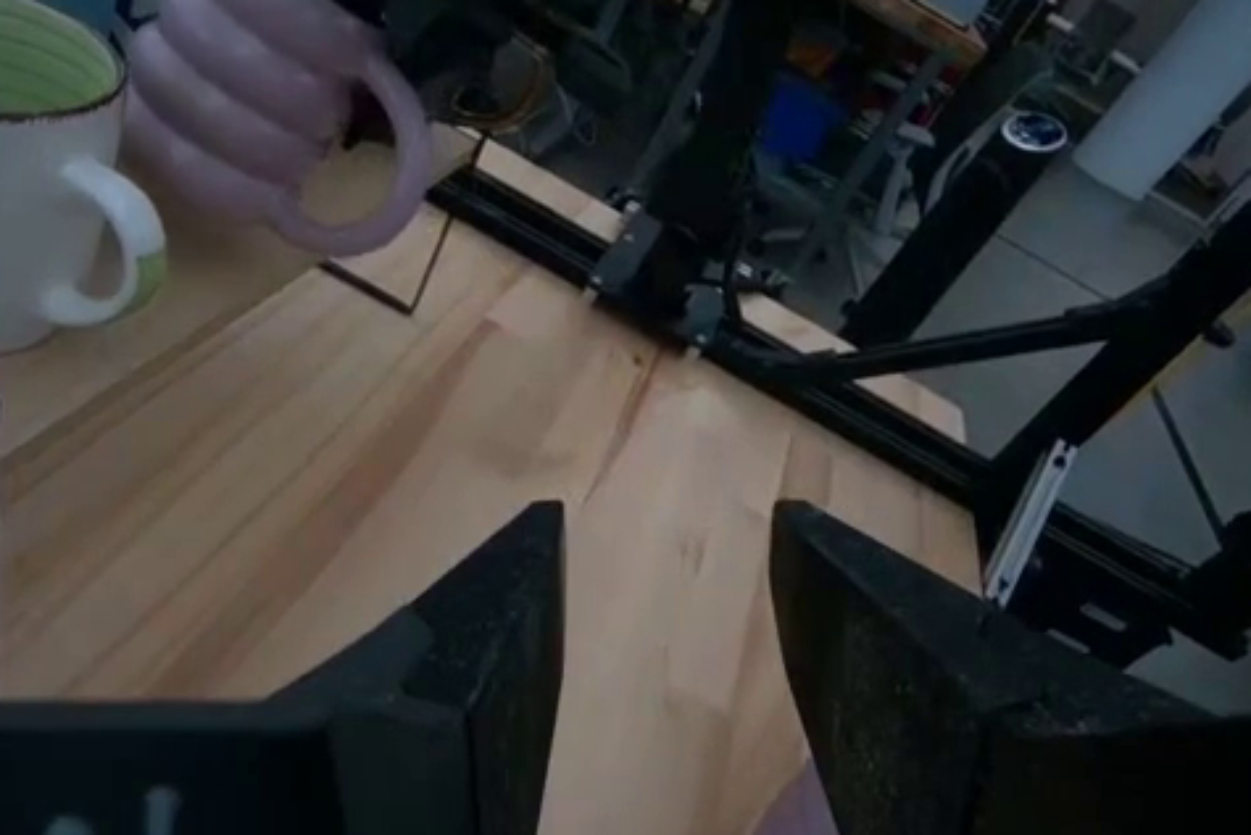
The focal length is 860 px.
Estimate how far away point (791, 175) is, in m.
3.033
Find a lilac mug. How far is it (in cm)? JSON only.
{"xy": [254, 59], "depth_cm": 32.2}
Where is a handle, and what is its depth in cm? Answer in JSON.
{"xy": [72, 309], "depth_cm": 28.3}
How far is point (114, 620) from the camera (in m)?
0.398
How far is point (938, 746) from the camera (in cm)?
6.5
